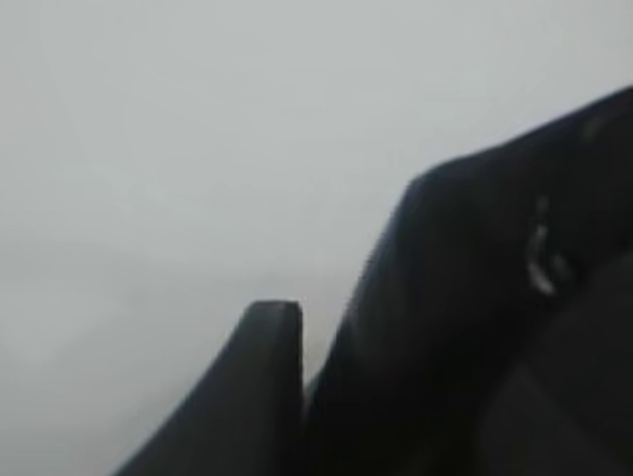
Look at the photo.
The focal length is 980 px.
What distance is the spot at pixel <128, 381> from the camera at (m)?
0.254 m
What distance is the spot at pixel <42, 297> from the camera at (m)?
0.270 m
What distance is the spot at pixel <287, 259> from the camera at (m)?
0.275 m
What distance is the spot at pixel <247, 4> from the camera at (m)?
0.342 m
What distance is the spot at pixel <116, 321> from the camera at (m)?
0.265 m
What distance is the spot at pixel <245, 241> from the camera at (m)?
0.279 m
